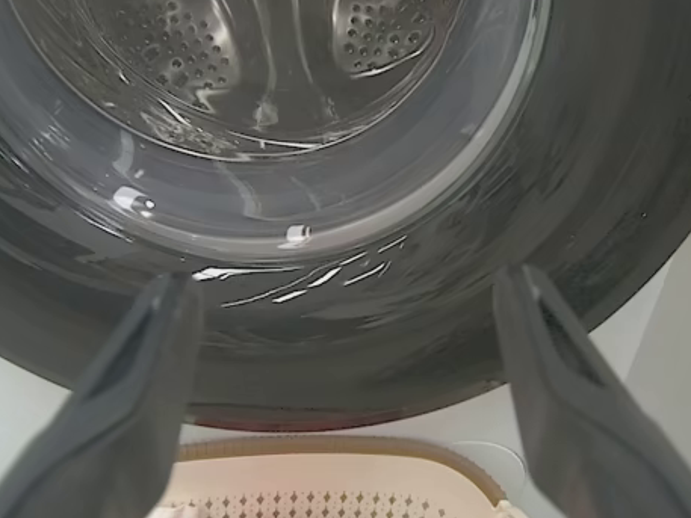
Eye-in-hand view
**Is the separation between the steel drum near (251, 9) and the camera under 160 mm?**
Nope.

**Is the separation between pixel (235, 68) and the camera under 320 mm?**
Nope.

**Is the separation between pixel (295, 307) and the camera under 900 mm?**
Yep.

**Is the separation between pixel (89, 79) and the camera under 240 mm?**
Nope.

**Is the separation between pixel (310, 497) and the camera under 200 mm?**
Nope.

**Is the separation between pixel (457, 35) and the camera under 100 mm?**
Nope.

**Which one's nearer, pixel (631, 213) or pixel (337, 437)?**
Pixel (631, 213).

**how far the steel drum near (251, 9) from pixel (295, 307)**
168 mm.

